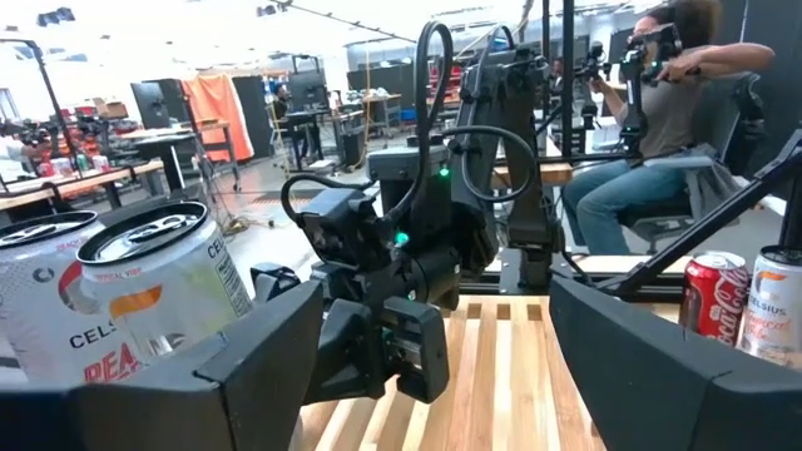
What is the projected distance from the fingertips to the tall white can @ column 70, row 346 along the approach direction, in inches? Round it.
3 in along the approach axis.

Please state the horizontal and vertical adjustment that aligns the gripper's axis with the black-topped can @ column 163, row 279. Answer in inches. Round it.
Shift 5 in left and 1 in down.

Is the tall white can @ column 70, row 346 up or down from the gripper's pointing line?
Shift down.

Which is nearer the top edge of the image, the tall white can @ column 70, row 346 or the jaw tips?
The jaw tips are closer to the top edge than the tall white can @ column 70, row 346.

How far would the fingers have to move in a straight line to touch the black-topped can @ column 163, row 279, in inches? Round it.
5 in, roughly.

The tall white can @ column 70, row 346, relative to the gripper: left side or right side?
Left!

